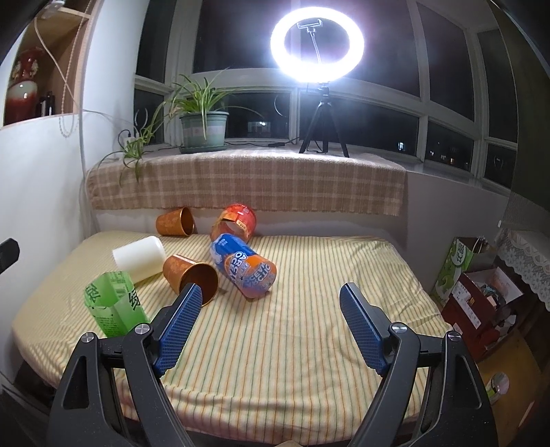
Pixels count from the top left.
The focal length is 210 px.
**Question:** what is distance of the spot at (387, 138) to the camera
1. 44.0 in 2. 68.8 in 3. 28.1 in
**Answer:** 1. 44.0 in

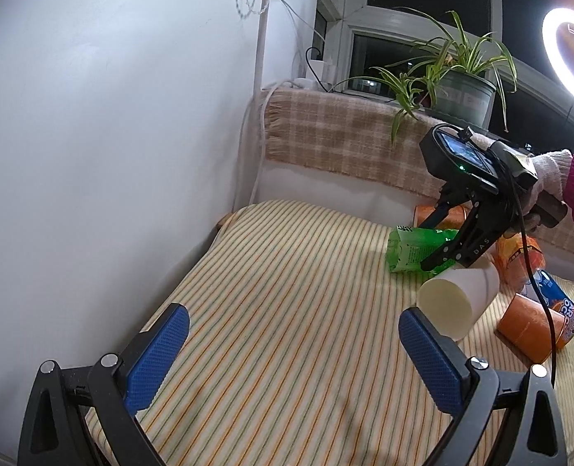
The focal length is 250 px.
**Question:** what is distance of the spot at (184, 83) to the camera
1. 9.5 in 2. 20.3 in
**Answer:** 1. 9.5 in

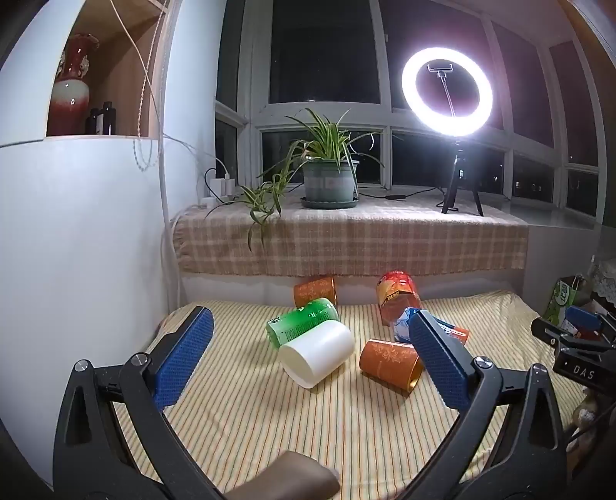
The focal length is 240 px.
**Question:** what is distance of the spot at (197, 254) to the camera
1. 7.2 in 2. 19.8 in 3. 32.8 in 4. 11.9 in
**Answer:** 2. 19.8 in

